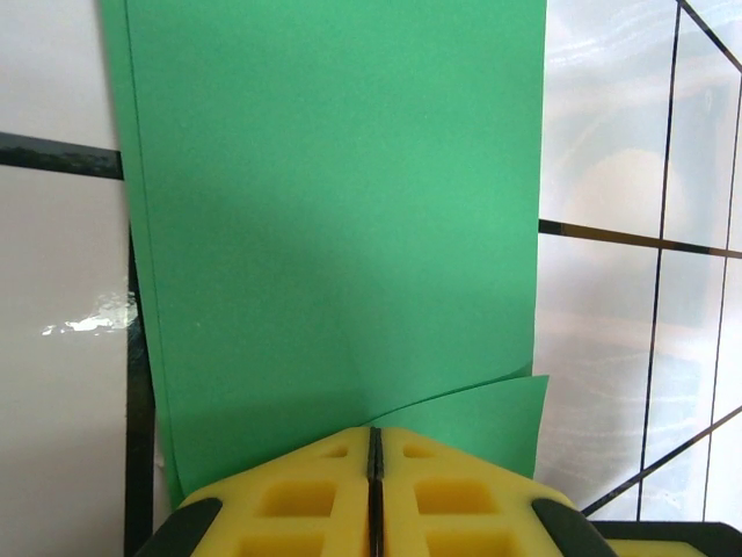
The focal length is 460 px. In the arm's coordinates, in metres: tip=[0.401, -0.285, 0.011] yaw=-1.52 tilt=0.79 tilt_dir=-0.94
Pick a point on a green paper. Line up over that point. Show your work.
Green paper: pixel (490, 422)
Spot straight below the gripper: (366, 443)
Gap right in the picture ≈ 0.040 m
Gap up in the picture ≈ -0.005 m (as if seen from straight overhead; perspective puts the point's pixel above the landing spot)
Picture right, in the arm's axes = (cos(yaw), sin(yaw)) = (cos(-1.52), sin(-1.52)) = (0.051, -0.999)
Picture up, in the arm's axes = (-sin(yaw), cos(yaw)) = (0.999, 0.051)
Move = gap right * picture right + gap up * picture up = 0.040 * (0.051, -0.999) + (-0.005) * (0.999, 0.051) = (-0.003, -0.040) m
New position = tip + move = (0.401, -0.285) + (-0.003, -0.040) = (0.398, -0.325) m
Length of the move = sqrt((-0.003)^2 + (-0.040)^2) = 0.040 m
Lined up already (within 0.02 m)? 0.040 >= 0.02, so no
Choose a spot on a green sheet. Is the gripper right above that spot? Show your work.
Green sheet: pixel (331, 156)
Spot straight below the gripper: (366, 443)
Gap right in the picture ≈ -0.010 m
Gap up in the picture ≈ 0.058 m
Picture right, in the arm's axes = (cos(yaw), sin(yaw)) = (cos(-1.52), sin(-1.52)) = (0.051, -0.999)
Picture up, in the arm's axes = (-sin(yaw), cos(yaw)) = (0.999, 0.051)
Move = gap right * picture right + gap up * picture up = -0.010 * (0.051, -0.999) + 0.058 * (0.999, 0.051) = (0.057, 0.013) m
New position = tip + move = (0.401, -0.285) + (0.057, 0.013) = (0.458, -0.272) m
Length of the move = sqrt(0.057^2 + 0.013^2) = 0.058 m
Lined up (within 0.02 m)? 0.058 >= 0.02, so no
